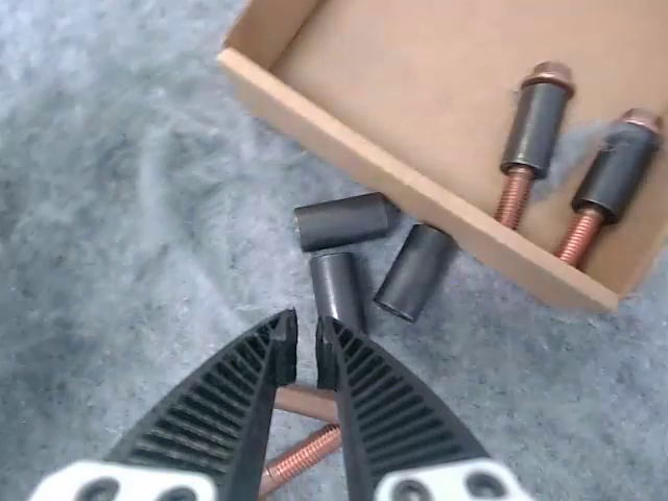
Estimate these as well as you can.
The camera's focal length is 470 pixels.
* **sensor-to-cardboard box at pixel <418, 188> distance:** 15 cm
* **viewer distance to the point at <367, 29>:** 21 cm
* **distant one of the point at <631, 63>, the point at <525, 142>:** the point at <631, 63>
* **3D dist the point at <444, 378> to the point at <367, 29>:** 15 cm
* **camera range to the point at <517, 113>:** 19 cm
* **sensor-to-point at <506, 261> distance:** 17 cm
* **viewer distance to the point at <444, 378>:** 18 cm
